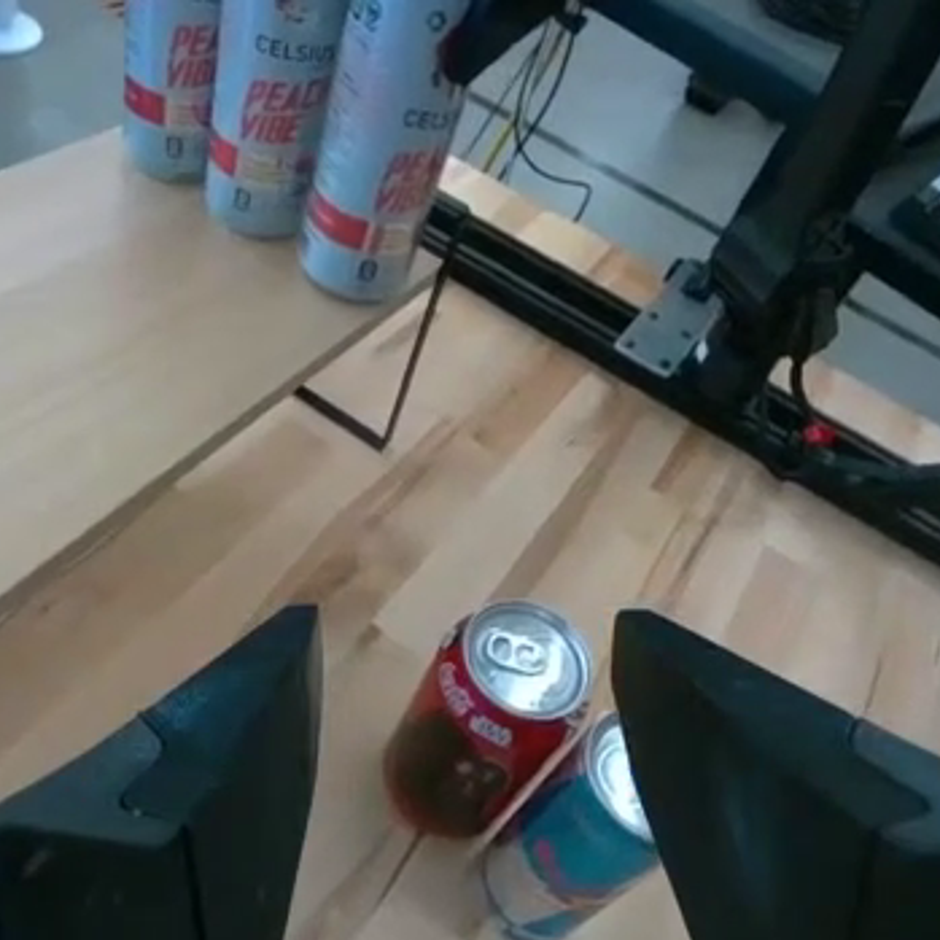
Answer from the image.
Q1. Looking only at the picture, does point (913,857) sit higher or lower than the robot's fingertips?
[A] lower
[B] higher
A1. [A] lower

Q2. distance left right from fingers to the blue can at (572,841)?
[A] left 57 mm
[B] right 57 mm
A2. [B] right 57 mm

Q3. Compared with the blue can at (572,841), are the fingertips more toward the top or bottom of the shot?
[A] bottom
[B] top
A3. [B] top

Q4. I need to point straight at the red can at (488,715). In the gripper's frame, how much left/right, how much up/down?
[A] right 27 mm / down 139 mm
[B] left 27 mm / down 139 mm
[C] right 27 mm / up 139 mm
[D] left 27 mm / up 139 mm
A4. [A] right 27 mm / down 139 mm

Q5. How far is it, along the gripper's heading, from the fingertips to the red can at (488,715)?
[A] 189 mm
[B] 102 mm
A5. [A] 189 mm

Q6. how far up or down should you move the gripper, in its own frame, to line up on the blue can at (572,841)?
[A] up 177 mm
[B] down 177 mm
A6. [B] down 177 mm

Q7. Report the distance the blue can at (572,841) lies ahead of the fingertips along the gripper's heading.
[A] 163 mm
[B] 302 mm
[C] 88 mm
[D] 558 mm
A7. [A] 163 mm

